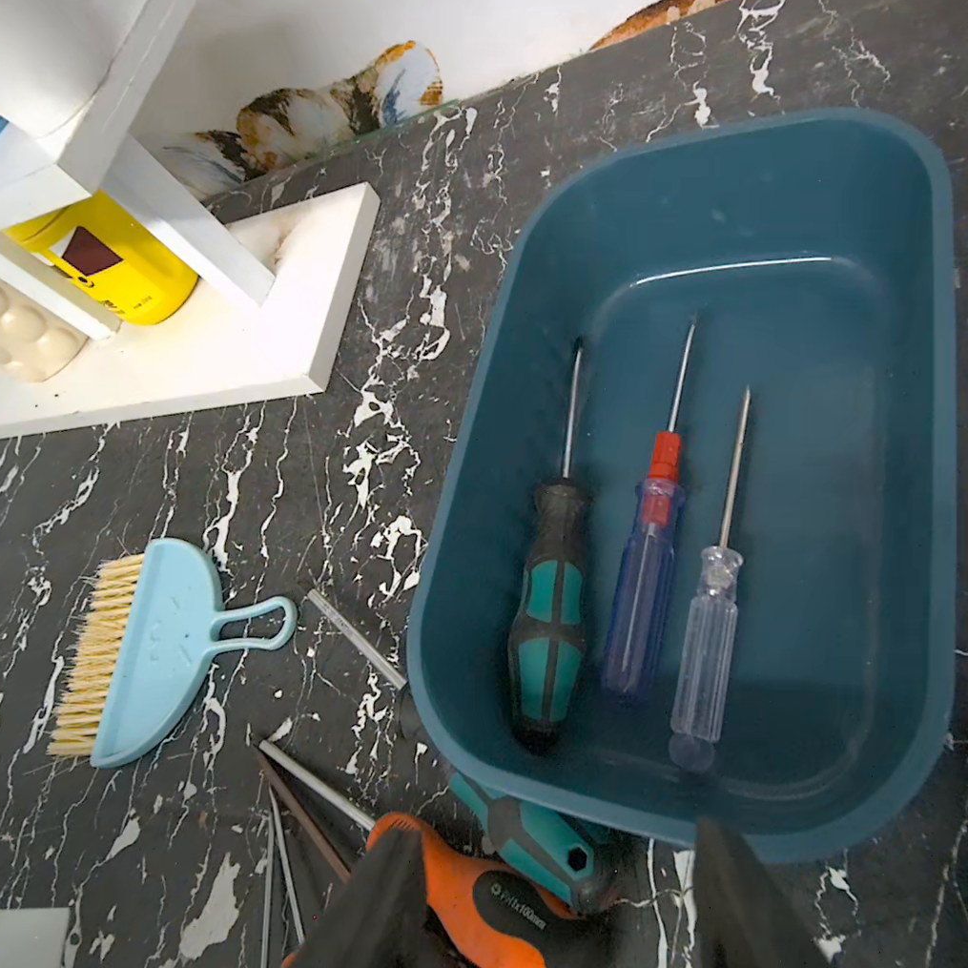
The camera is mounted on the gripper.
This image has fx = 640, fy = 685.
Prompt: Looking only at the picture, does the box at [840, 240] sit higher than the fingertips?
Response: yes

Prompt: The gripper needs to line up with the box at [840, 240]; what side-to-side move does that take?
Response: right by 12.1 cm

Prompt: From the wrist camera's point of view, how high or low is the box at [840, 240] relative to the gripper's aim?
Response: up by 5.6 cm

